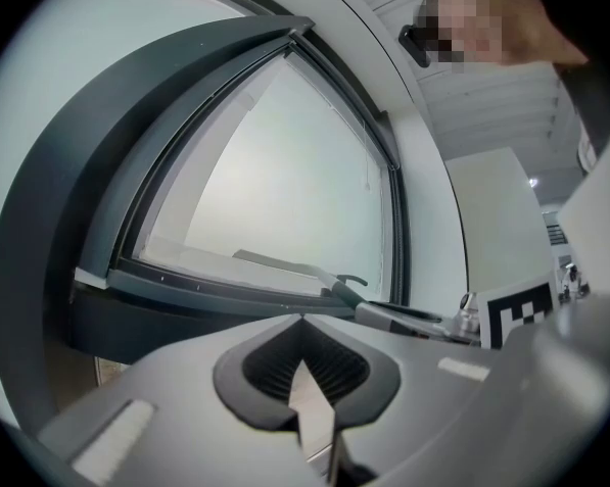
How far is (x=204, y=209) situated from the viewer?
194 mm

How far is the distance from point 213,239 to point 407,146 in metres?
1.15

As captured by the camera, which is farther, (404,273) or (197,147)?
(404,273)

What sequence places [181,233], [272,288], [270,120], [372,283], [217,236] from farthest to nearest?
[372,283], [270,120], [272,288], [217,236], [181,233]

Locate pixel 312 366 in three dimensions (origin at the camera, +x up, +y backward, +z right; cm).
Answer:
(-8.6, -9.1, 0.5)

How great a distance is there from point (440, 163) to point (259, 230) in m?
0.95

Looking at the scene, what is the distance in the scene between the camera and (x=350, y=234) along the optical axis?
465 mm

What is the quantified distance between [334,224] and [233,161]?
0.923 feet

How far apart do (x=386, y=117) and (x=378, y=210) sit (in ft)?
2.97

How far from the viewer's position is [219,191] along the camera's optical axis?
21.0 centimetres

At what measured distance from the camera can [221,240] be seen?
8.18 inches

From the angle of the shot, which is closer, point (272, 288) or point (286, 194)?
point (272, 288)

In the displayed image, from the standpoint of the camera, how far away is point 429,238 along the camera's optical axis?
58.5cm

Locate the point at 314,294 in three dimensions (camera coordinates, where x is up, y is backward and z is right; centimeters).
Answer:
(-10.5, -30.9, 1.9)

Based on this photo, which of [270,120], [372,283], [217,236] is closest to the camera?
[217,236]

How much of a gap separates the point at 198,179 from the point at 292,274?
0.22m

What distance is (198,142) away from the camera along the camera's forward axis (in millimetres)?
183

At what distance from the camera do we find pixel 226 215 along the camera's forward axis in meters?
0.22

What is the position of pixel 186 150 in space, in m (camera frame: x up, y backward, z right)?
(0.128, -0.162, -0.162)

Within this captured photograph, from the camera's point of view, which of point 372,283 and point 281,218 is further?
point 372,283

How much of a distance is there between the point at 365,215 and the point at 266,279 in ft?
1.50

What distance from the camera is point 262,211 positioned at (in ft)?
0.85

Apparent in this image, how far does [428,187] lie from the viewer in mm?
638
